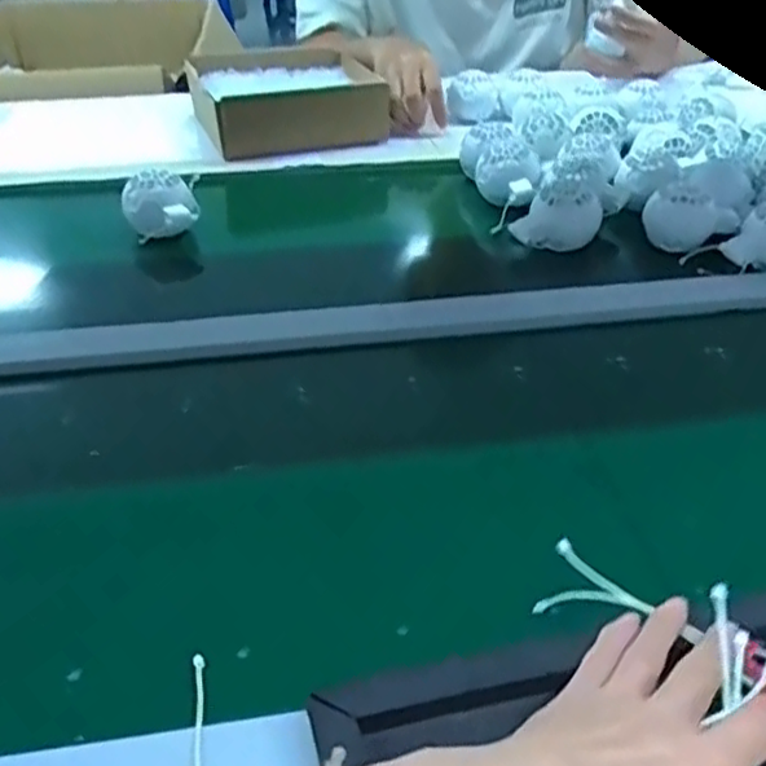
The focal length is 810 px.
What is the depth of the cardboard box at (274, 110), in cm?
92.9
